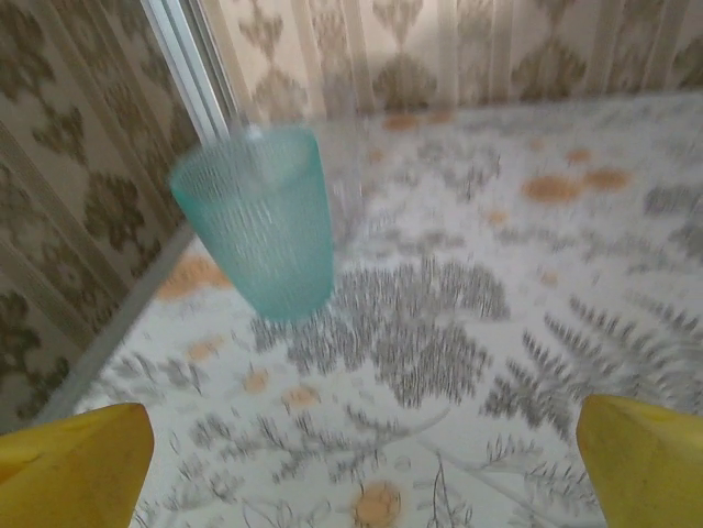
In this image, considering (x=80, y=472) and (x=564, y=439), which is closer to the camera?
(x=80, y=472)

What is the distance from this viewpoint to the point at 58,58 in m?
0.322

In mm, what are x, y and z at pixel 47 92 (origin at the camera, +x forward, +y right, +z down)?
(313, -228, -127)

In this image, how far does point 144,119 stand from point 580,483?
440 mm

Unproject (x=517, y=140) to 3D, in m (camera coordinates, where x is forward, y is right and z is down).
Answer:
(0.380, 0.145, -0.111)

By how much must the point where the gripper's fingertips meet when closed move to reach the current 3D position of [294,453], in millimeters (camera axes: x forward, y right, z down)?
(109, -31, 56)

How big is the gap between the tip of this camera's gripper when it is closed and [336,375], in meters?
0.140

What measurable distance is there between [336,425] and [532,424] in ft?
0.300

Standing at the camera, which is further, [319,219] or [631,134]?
[631,134]

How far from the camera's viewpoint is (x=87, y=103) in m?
0.345

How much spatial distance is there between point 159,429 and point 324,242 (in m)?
0.133

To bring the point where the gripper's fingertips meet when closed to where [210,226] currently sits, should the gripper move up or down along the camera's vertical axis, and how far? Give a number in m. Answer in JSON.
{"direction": "up", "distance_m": 0.053}

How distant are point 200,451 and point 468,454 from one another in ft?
0.425

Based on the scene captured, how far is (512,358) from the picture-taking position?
0.726ft

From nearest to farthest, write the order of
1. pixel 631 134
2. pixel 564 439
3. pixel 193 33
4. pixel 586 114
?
pixel 564 439
pixel 631 134
pixel 586 114
pixel 193 33

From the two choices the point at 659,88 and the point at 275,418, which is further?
the point at 659,88

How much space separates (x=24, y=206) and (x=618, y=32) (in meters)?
0.507

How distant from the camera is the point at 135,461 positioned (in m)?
0.089

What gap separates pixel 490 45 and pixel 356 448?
1.270ft

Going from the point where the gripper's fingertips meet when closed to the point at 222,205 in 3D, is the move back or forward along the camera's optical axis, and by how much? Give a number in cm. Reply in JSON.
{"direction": "forward", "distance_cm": 9.9}

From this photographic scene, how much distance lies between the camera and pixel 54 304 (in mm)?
318

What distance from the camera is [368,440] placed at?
0.661ft

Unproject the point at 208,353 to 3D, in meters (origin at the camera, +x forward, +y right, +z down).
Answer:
(0.257, -0.089, 0.054)

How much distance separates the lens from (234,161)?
9.61 inches

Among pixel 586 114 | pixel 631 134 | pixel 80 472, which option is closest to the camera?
pixel 80 472

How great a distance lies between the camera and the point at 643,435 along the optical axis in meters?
0.073

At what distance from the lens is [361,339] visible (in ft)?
0.806
